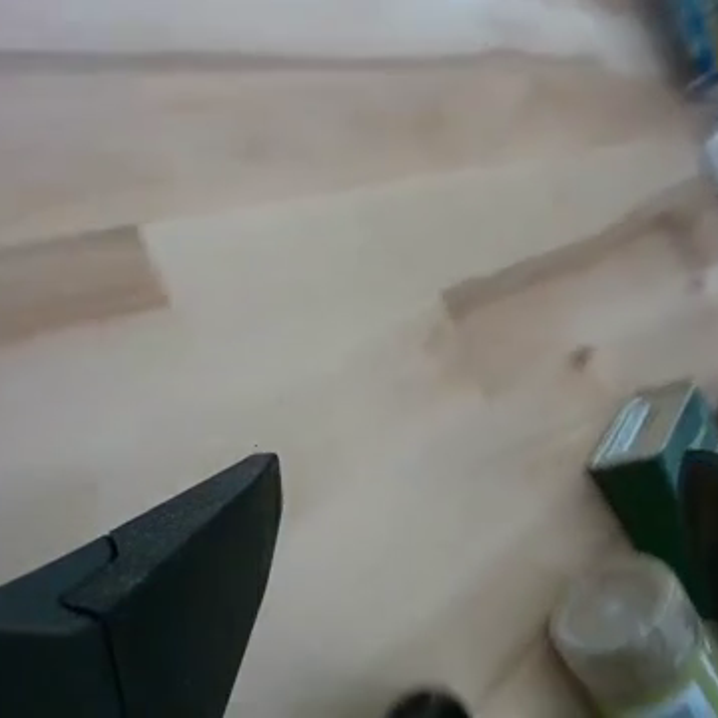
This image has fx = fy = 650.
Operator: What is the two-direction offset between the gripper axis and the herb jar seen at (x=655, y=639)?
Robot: Aligning the claw with the herb jar seen at (x=655, y=639) in the tool frame takes 6 cm right and 9 cm down.
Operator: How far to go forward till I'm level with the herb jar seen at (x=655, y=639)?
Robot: 5 cm forward.
